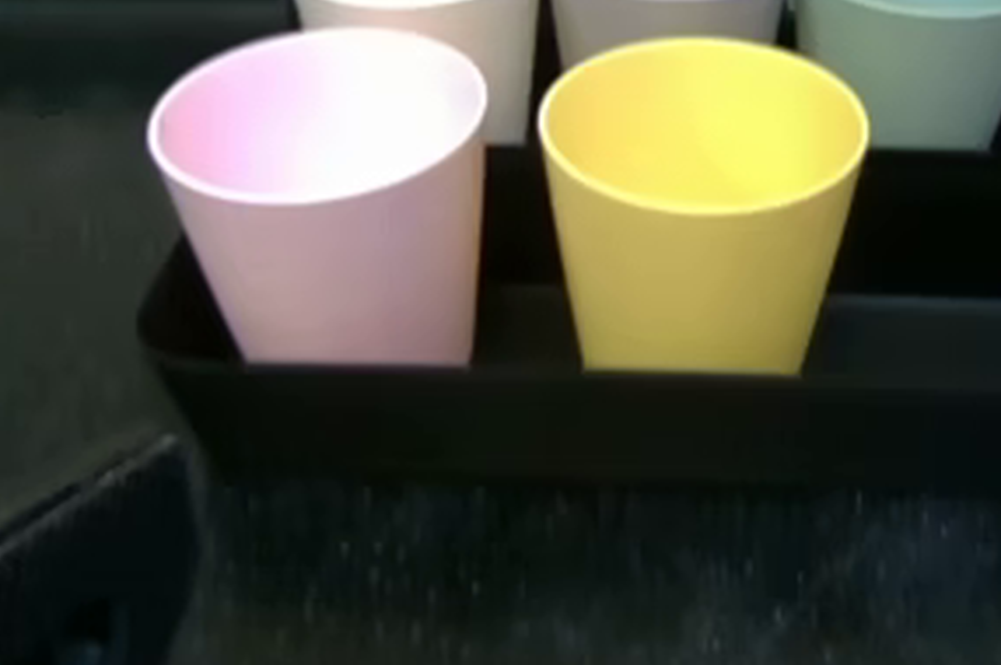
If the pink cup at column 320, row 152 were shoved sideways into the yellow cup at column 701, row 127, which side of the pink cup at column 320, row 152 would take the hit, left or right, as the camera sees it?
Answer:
Right.
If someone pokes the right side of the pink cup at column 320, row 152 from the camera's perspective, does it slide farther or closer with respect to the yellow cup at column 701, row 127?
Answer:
Farther.
